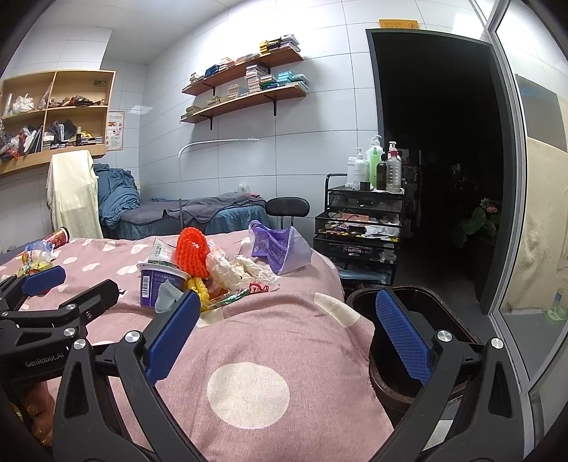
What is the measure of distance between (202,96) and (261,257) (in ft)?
6.782

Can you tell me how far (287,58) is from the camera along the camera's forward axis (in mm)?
1247

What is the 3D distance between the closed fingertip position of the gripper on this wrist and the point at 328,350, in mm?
127

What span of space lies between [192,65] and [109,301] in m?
2.674

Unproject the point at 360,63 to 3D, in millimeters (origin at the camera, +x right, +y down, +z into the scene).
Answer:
(486, -1115, 1095)

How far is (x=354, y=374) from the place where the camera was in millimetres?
192

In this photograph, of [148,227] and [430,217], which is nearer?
[148,227]

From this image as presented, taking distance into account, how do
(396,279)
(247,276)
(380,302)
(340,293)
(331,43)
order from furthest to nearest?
(396,279) > (331,43) > (340,293) > (247,276) > (380,302)

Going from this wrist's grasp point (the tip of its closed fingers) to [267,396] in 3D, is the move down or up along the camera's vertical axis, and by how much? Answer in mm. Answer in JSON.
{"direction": "down", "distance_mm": 101}

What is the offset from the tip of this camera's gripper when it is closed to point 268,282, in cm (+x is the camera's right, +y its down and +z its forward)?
(-3.2, 4.8, 21.3)

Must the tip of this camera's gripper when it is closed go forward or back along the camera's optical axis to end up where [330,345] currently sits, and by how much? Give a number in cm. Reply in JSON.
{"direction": "forward", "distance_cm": 8.5}

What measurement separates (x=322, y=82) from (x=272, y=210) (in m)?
0.987

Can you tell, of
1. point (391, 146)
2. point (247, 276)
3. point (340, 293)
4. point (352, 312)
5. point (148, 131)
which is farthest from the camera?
point (148, 131)

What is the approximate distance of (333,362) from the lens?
19.1 centimetres

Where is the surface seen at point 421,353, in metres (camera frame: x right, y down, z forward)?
(0.051, 0.047, 0.062)

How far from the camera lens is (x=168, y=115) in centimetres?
206.0

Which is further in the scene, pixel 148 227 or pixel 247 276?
pixel 148 227

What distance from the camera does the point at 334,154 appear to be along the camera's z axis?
135.4 cm

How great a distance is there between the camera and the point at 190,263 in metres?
0.317

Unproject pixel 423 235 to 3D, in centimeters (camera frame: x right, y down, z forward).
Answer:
(212.3, 8.4, 297.0)

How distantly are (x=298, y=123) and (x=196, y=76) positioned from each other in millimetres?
1107

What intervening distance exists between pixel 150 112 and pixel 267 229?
3.060m

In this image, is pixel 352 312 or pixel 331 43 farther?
pixel 331 43

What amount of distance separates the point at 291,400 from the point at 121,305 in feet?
0.943

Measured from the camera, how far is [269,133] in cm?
153.1

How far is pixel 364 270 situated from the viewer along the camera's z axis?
87.3 cm

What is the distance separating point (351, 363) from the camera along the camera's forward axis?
0.207 metres
